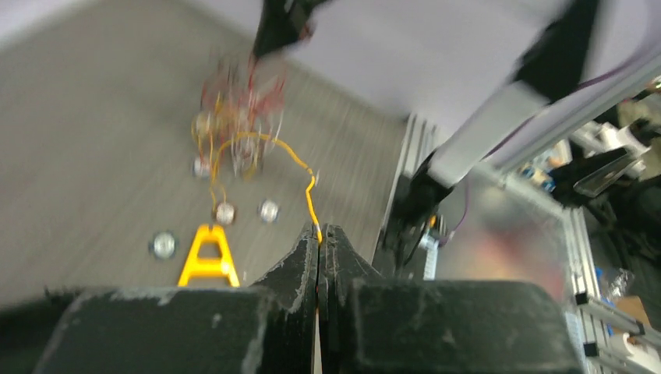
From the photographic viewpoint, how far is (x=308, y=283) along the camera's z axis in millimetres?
81

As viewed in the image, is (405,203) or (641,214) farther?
(641,214)

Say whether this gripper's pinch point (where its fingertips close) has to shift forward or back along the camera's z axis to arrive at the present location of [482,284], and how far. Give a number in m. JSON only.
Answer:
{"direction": "back", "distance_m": 0.114}

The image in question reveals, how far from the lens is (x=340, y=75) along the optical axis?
33.25 inches

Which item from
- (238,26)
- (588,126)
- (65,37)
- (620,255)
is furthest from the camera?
(620,255)

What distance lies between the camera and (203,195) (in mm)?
538

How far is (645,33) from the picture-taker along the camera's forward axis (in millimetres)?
604

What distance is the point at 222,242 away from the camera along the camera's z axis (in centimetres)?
49.6

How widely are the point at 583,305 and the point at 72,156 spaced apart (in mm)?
1029

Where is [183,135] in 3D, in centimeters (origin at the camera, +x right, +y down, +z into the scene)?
(-25.3, -9.1, 57.9)

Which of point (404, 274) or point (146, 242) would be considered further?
point (404, 274)

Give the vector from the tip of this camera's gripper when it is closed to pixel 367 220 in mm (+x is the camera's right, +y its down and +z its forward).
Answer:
(74, 43, 497)

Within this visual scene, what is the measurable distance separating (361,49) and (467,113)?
30.4 cm

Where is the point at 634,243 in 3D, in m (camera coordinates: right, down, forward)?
(2.190, 0.401, 2.406)

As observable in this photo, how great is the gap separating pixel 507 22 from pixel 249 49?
1.774 feet

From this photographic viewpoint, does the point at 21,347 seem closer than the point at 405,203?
Yes

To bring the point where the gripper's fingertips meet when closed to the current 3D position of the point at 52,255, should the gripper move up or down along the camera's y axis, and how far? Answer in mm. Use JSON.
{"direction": "down", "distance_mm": 66}

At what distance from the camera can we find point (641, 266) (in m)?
2.465

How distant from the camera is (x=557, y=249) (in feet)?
2.750

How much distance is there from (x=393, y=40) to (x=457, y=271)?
51.6 centimetres

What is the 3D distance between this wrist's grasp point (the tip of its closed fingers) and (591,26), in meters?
0.384

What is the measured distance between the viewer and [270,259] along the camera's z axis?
0.529 meters

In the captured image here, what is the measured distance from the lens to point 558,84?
385 mm

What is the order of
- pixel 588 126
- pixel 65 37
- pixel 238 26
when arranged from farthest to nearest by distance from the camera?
pixel 588 126
pixel 238 26
pixel 65 37

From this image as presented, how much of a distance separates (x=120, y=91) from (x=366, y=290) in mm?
671

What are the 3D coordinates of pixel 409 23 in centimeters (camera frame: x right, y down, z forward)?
(16.9, -35.0, 71.5)

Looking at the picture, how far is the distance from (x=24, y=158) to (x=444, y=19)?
0.760 meters
